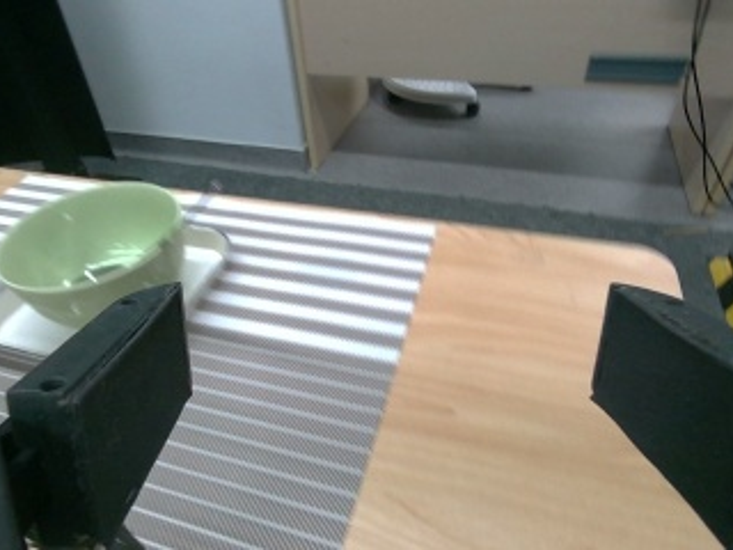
<question>I'm trying to figure out if point (x=713, y=58) or point (x=729, y=184) is closer to the camera. Which? Format: JSON</question>
<answer>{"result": "point (x=713, y=58)"}</answer>
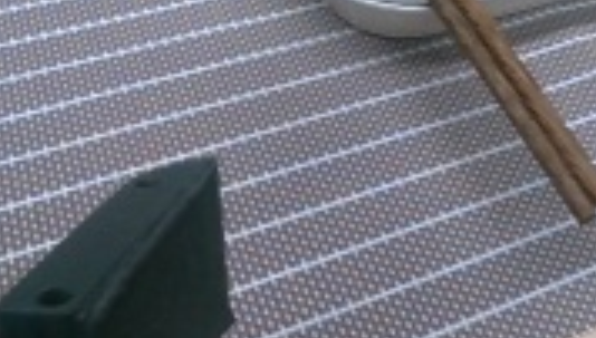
<question>I'm trying to figure out if point (x=369, y=329) or point (x=276, y=92) is closer to the camera. Which? Format: JSON</question>
<answer>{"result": "point (x=369, y=329)"}</answer>
